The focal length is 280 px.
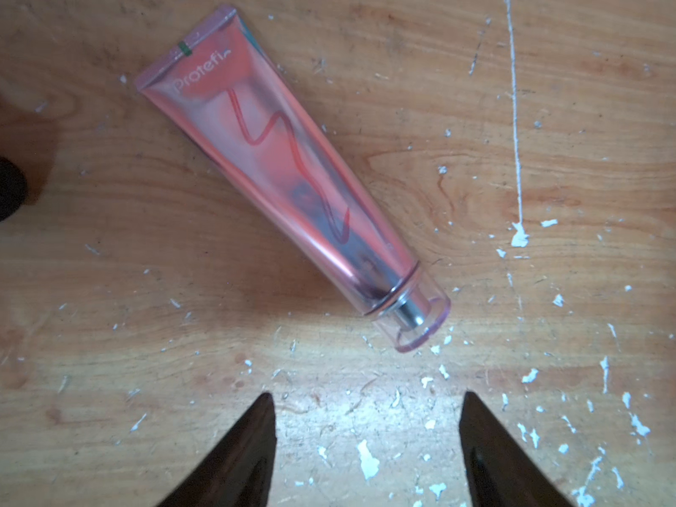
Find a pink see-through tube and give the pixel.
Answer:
(290, 175)

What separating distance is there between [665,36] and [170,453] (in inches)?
13.65

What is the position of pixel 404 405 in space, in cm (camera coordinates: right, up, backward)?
(3.6, -7.6, -15.0)

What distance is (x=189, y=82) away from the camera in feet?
0.412

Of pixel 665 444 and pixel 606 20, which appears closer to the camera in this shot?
pixel 606 20

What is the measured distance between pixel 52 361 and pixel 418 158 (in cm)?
18.6

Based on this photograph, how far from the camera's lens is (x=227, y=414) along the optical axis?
0.466 feet

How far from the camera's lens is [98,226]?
0.133 meters

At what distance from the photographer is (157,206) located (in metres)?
0.134

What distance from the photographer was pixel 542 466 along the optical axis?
0.523 feet

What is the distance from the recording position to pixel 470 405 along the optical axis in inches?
3.30

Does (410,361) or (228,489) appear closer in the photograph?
(228,489)

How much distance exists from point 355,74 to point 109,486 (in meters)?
0.211

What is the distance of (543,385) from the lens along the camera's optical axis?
0.157 meters

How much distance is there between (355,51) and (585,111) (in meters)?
0.136

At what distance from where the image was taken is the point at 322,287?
0.142m

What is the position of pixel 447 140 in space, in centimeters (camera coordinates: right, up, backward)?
(5.8, 5.6, -14.3)
